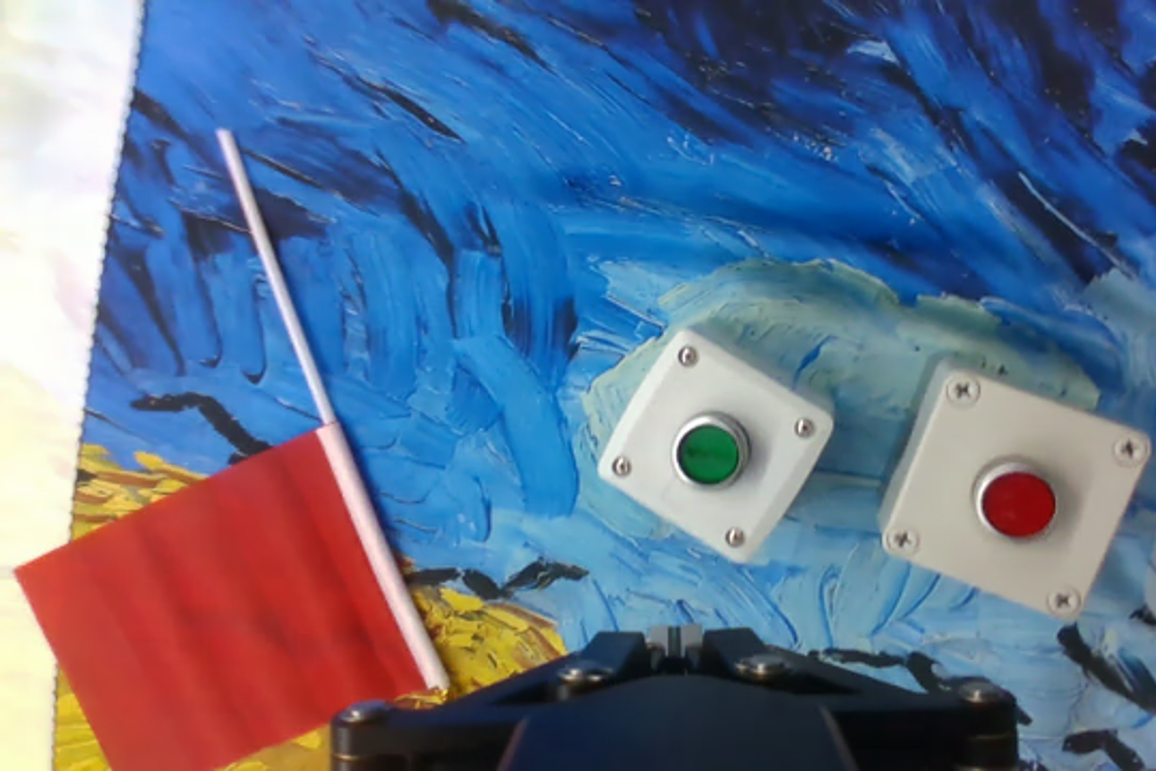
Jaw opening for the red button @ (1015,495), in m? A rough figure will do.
0.02 m.
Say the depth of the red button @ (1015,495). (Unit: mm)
327 mm.
